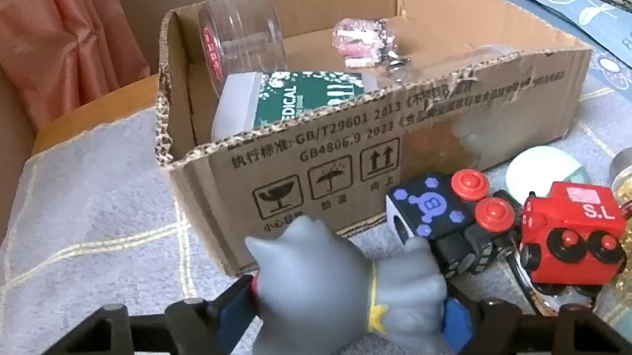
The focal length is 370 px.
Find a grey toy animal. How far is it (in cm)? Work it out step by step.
Pixel: (323, 295)
Endpoints: (257, 291), (446, 284)
Size in pixels = √((446 - 257)² + (291 - 284)²) = 189 px
Physical size ≈ 6.5 cm
Distance from the camera = focal length × physical size / size in pixels = 370 × 6.5 / 189 = 12.7 cm
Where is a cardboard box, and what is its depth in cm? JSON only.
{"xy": [243, 185], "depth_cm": 14.1}
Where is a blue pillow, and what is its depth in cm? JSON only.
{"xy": [610, 24], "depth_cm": 56.1}
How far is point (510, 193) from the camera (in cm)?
19.6
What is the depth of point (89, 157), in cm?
24.8
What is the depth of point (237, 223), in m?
0.152
